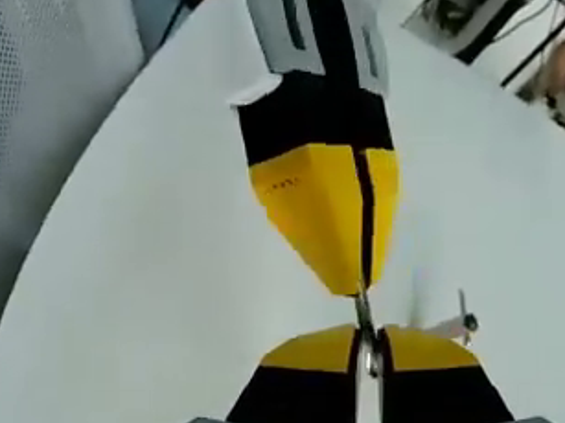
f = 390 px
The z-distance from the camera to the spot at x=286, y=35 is 0.104 m.
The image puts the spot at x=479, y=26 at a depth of 1.810 m.
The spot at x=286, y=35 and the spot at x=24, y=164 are 0.252 m apart.
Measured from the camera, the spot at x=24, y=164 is 0.253 m away.
